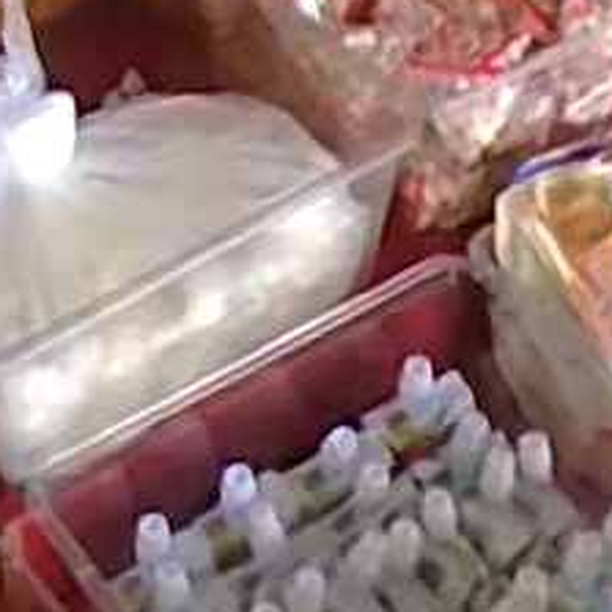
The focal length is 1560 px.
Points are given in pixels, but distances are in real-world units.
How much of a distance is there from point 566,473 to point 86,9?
1.608ft

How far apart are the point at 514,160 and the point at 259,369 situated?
21.3 centimetres

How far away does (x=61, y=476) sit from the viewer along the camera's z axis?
2.783 ft

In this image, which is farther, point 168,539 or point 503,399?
point 503,399

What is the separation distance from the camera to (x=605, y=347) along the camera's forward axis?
2.887 ft

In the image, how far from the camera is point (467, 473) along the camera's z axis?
35.76 inches

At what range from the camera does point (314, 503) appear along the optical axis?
90.9 centimetres

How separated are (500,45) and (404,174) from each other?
0.444ft

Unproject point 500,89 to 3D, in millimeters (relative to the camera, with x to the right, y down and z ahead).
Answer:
(110, -123, 902)

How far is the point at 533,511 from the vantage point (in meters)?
0.893

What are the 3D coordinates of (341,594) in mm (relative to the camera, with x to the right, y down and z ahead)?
(19, 159, 863)

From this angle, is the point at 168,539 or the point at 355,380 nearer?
the point at 168,539

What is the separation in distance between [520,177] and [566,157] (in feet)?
0.116

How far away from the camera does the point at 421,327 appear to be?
3.188ft

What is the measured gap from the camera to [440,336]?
3.260 feet

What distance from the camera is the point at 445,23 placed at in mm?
1025

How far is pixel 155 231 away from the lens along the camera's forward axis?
0.906 meters

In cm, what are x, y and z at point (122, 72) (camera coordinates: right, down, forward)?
(-13.4, -17.0, 113.4)

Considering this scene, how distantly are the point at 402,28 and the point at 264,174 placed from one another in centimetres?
17.9

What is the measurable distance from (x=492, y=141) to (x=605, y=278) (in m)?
0.105
